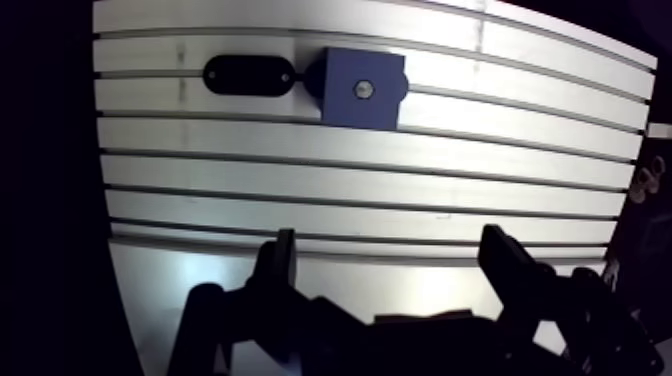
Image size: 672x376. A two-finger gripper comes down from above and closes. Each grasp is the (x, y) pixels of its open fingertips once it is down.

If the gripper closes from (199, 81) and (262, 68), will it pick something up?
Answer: No

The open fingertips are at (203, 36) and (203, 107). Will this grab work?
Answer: No

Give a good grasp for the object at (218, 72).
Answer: [[244, 111], [254, 35]]

